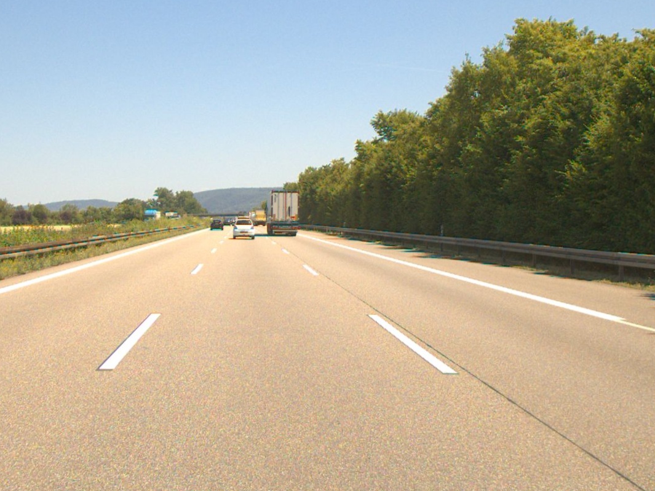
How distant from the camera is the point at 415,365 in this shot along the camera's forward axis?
34.8 ft

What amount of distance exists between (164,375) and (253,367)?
1049mm

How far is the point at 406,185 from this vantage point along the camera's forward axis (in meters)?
69.9

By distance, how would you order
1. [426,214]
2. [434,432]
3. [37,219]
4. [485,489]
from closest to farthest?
1. [485,489]
2. [434,432]
3. [37,219]
4. [426,214]

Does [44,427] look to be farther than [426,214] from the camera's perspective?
No

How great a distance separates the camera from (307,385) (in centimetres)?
918

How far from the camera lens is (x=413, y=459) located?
6453 mm

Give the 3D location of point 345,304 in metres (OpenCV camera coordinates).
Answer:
(0.32, 1.02, 18.10)

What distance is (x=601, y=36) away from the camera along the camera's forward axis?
124 ft

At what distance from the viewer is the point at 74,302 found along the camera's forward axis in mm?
18033

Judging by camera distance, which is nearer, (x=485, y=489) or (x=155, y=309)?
(x=485, y=489)

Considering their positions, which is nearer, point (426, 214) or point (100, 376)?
point (100, 376)

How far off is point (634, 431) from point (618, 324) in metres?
8.02

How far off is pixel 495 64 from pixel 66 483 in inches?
1809

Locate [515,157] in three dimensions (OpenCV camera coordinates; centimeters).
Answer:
(729, -327, 3902)

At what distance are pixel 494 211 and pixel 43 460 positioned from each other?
3926 cm

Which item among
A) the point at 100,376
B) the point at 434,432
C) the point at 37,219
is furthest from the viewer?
the point at 37,219

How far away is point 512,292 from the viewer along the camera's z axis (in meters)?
21.6

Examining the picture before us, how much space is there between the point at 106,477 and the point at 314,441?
1.59m

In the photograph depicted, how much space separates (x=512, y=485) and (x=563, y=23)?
132 feet

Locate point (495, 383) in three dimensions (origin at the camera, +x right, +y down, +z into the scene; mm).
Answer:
(1569, 1237, 9488)

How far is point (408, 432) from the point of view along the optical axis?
726 centimetres

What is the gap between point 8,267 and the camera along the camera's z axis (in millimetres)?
25849
